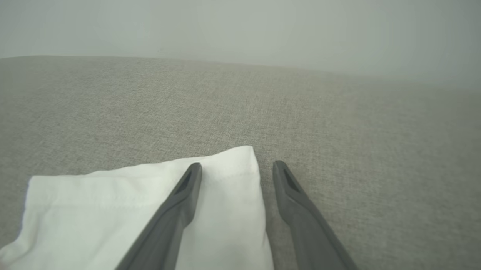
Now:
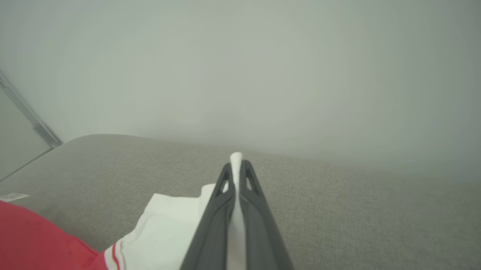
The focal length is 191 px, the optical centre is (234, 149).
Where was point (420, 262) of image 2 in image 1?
out of view
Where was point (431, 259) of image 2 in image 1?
out of view
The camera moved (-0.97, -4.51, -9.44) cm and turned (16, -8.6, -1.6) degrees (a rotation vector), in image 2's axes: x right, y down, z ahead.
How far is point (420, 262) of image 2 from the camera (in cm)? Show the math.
In image 1: out of view, so can't triangulate
Depth ≈ 14.3 cm
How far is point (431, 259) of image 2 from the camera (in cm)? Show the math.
In image 1: out of view, so can't triangulate
Depth ≈ 14.2 cm
